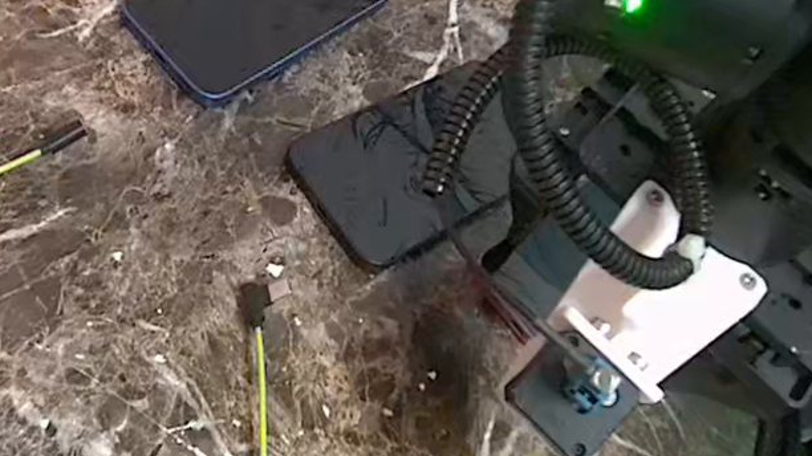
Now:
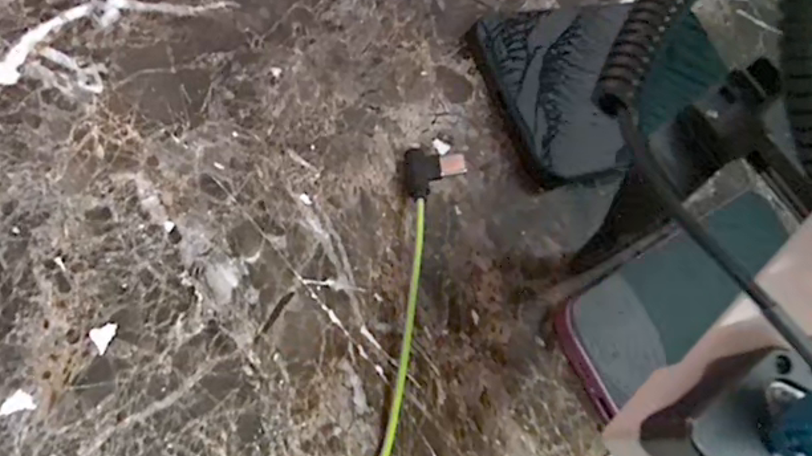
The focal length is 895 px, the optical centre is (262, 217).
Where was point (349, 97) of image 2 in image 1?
[186, 254]
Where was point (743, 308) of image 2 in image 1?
moved
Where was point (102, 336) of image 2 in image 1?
out of view
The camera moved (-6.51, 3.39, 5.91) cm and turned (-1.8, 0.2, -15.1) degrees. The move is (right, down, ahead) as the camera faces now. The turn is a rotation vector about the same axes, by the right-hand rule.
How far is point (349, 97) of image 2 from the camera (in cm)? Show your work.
Match in image 1: (186, 254)
Lens distortion: small
Without the rotation = (186, 254) rotated by (1.8, -0.2, 15.1) degrees = (180, 205)
Parallax in x = 180 - 349 = -169 px
Pixels from centre = 180 - 262 = -82 px
Depth = (focal length × move right - pixels from centre × move ahead) / parallax = (895 × (-6.51) - (-82) × 5.91) / (-169) = (-5826.45 - (-484.62)) / (-169) = -5341.83 / (-169) = 31.6 cm
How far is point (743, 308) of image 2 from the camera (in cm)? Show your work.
Match in image 1: it moved, so can't triangulate
Estimated depth ≈ 20.9 cm
